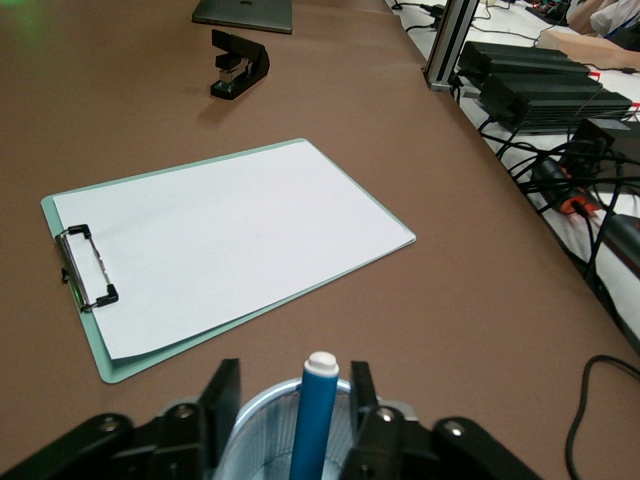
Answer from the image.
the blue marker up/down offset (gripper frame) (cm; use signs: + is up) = -1
